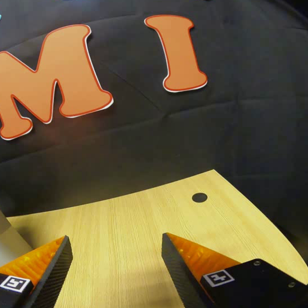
1. Is the point at [81, 159] farther from the camera than the point at [214, 125]?
[A] Yes
[B] No
B
2. Depth-wise, the point at [214, 219] or the point at [136, 161]: which comes first?
[A] the point at [214, 219]
[B] the point at [136, 161]
A
3. Please determine how far apart the point at [214, 219] and the point at [163, 189] are.
[A] 45.6 cm
[B] 22.9 cm
B
4. Distance to the point at [165, 201] exceeds distance to the point at [46, 59] by how much?
[A] 65.0 cm
[B] 39.2 cm
[C] 23.6 cm
C
5. Estimate the distance from the camera to the point at [163, 189].
[A] 100.3 cm
[B] 40.6 cm
[C] 157.5 cm
[D] 63.8 cm
D
